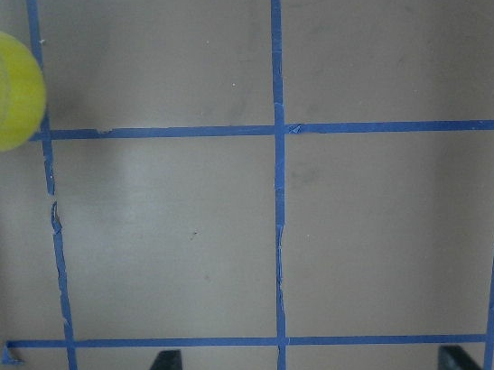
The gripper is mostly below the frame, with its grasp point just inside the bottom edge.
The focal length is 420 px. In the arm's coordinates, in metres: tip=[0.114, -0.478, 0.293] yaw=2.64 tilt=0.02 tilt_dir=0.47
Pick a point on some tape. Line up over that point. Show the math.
Tape: at (14, 79)
Where the gripper would land: (291, 222)
Gap right in the picture ≈ -0.231 m
Gap up in the picture ≈ 0.143 m
Picture right, in the arm's axes = (cos(yaw), sin(yaw)) = (cos(2.64), sin(2.64)) = (-0.877, 0.481)
Picture up, in the arm's axes = (-sin(yaw), cos(yaw)) = (-0.481, -0.877)
Move = gap right × picture right + gap up × picture up = -0.231 × (-0.877, 0.481) + 0.143 × (-0.481, -0.877) = (0.134, -0.237) m
Goal = tip + move = (0.114, -0.478) + (0.134, -0.237) = (0.248, -0.715) m
Length of the move = √(0.134² + (-0.237)²) = 0.272 m
Already lined up (within 0.02 m)? 0.272 ≥ 0.02, so no
